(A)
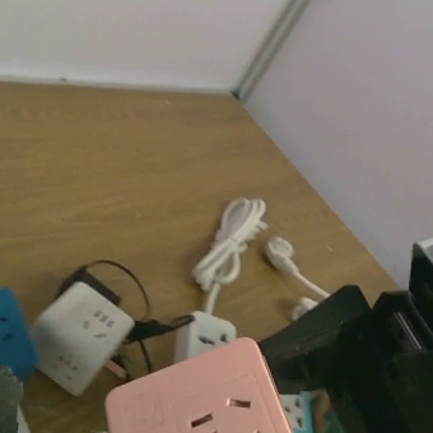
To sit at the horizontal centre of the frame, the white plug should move right.
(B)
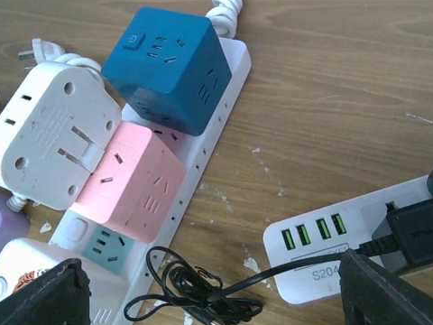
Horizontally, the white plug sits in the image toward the left.
